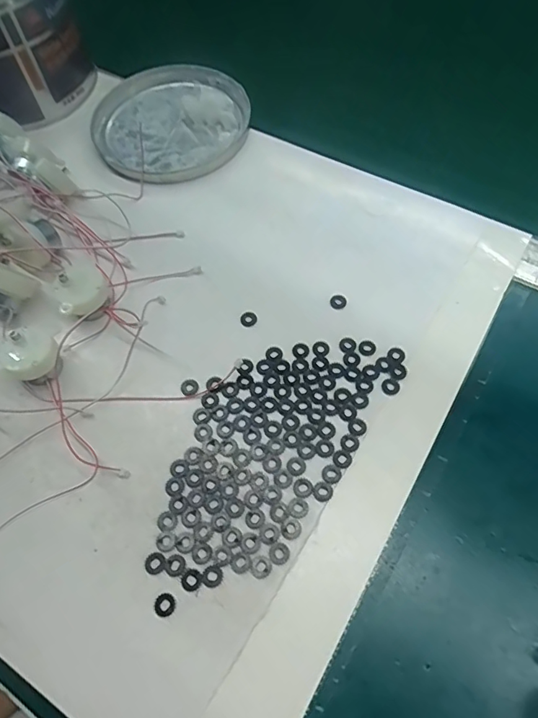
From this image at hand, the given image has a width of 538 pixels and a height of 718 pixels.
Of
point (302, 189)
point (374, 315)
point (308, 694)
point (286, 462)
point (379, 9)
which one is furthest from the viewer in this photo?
point (379, 9)

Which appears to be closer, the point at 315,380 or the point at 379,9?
the point at 315,380

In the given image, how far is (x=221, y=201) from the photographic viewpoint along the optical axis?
362 millimetres

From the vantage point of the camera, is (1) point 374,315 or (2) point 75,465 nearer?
(2) point 75,465

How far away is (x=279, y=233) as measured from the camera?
0.35 m

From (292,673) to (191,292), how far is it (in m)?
0.23

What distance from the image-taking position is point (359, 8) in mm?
956

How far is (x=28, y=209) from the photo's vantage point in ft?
1.16

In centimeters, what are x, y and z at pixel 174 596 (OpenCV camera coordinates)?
(-4.7, 11.8, 24.0)

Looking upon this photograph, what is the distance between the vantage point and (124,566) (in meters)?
0.25

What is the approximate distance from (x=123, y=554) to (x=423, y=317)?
226 millimetres

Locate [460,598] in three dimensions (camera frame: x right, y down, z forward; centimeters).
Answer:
(9.4, 11.8, 23.7)

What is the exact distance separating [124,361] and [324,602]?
0.18m

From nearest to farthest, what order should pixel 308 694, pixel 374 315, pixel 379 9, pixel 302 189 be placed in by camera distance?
1. pixel 308 694
2. pixel 374 315
3. pixel 302 189
4. pixel 379 9

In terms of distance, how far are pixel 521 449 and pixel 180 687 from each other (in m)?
0.21

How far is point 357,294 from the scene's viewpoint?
0.32 m

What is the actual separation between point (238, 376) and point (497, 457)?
154 mm

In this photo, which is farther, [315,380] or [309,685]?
[315,380]

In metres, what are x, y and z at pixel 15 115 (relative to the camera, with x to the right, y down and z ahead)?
(-0.207, -0.199, 0.394)

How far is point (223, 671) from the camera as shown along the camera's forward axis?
22.6 cm

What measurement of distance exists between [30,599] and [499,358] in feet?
0.97

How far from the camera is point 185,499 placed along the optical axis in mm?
263

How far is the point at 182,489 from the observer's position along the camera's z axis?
0.27m
